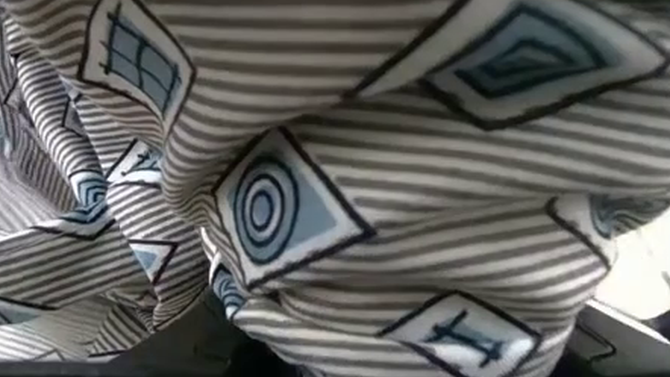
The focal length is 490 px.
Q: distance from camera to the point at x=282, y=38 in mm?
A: 55 mm.
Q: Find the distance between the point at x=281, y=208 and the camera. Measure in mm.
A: 61 mm.
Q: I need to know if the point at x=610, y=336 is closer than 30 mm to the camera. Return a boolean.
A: False
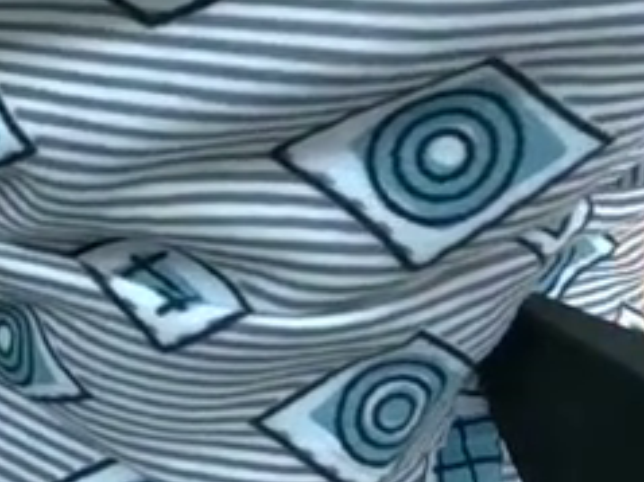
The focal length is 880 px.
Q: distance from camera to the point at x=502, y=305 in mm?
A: 89 mm.
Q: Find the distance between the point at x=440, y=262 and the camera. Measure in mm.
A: 80 mm.
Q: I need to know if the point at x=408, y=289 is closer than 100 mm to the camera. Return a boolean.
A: True
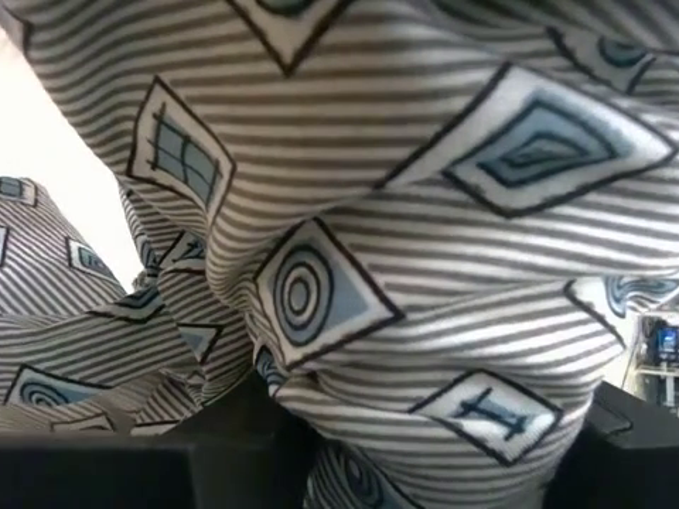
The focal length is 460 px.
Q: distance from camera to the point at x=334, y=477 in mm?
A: 70 mm.
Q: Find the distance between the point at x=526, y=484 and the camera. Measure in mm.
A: 60 mm.
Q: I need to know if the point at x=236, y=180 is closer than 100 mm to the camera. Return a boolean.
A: True
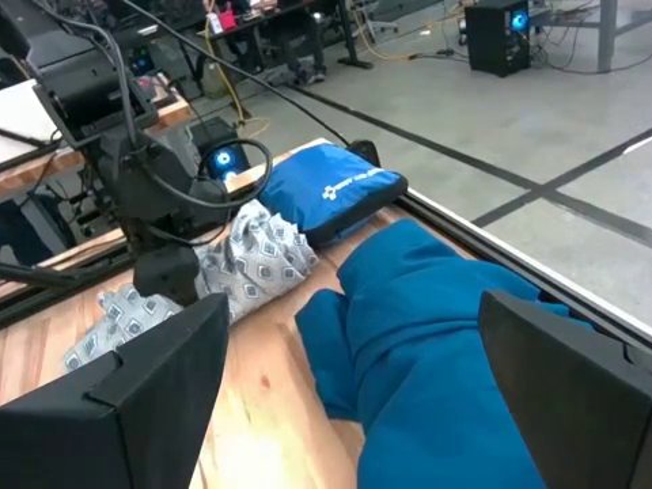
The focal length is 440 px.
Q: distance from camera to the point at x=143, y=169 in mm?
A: 365 mm.
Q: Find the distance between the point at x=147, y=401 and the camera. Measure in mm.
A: 67 mm.
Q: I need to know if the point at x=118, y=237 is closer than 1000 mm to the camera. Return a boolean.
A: True
